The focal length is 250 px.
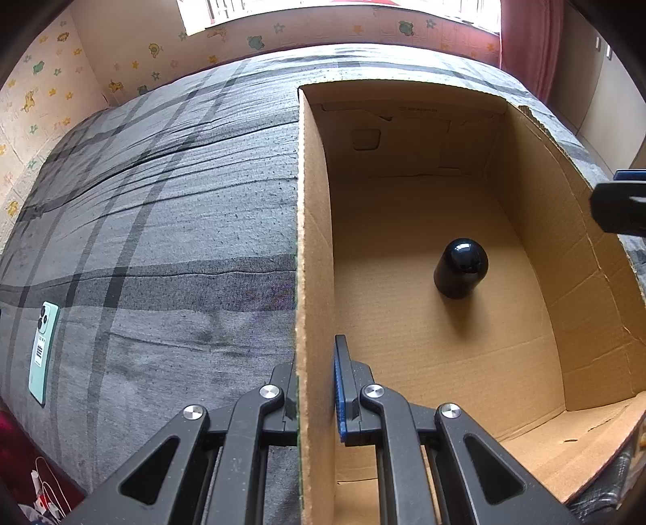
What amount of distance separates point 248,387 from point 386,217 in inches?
7.48

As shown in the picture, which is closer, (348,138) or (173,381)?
(173,381)

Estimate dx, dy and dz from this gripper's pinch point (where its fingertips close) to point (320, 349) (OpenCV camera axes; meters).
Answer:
(0.001, -0.010, -0.046)

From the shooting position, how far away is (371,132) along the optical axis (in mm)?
207

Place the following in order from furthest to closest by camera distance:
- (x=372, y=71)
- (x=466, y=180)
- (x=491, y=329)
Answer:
(x=372, y=71) → (x=466, y=180) → (x=491, y=329)

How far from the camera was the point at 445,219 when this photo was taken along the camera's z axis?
217 millimetres

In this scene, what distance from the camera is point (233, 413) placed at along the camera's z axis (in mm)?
67

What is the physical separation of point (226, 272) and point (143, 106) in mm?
854

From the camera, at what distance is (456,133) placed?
0.198 metres

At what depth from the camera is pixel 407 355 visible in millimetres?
167

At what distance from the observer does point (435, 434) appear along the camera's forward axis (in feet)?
0.204

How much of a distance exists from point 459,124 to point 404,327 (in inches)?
8.32

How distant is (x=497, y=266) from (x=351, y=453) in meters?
0.202

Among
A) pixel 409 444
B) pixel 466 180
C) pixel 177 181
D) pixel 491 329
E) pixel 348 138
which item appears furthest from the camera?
pixel 177 181

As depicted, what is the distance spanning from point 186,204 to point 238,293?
15.9 cm

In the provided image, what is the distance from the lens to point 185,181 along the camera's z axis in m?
0.295

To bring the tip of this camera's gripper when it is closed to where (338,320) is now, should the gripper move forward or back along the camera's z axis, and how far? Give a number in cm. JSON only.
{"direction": "forward", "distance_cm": 5.5}

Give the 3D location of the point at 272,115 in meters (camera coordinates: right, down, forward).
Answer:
(-0.079, -0.280, 0.352)

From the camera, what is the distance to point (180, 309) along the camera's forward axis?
202mm

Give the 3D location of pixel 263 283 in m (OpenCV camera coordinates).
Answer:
(-0.046, 0.004, 0.207)

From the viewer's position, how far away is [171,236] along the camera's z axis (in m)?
0.249

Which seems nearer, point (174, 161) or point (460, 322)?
point (460, 322)

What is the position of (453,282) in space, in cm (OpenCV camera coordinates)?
(10.1, 0.2, 16.7)

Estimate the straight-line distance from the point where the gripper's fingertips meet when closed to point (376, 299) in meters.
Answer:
0.077

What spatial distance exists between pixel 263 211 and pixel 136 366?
0.203 m

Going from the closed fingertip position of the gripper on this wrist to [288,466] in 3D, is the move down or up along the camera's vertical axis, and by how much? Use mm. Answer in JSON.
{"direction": "down", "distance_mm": 95}

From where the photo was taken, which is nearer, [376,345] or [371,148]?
[376,345]
